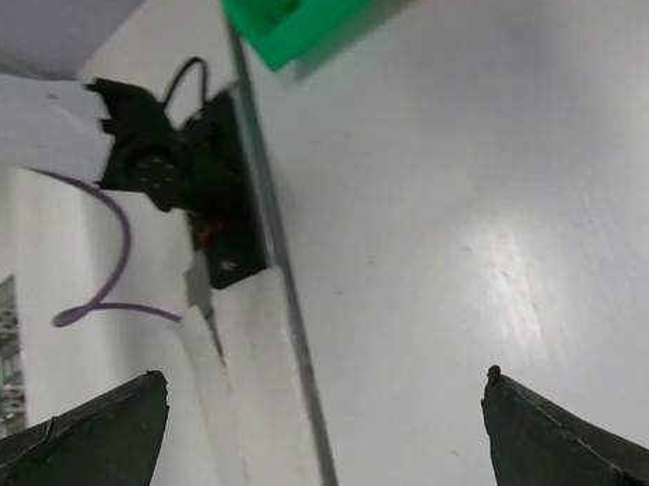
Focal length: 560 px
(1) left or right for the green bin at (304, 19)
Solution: left
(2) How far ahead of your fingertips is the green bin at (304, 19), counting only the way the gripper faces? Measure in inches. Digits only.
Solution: 16
